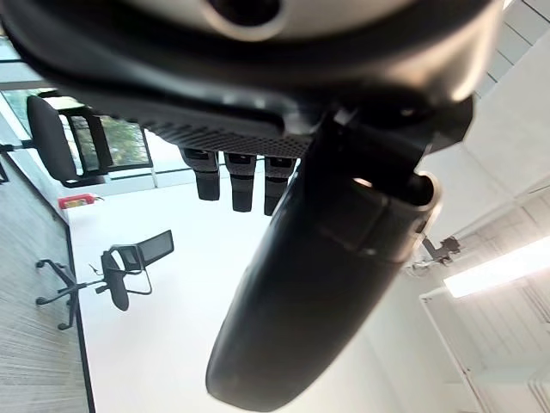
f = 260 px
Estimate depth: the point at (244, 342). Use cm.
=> 7.5 cm
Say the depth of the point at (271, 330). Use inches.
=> 2.8 in
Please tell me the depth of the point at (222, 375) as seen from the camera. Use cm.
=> 8.4 cm
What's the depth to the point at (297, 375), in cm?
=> 7.7 cm
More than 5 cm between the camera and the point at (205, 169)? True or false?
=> True
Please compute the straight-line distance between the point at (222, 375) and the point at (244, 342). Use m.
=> 0.020 m
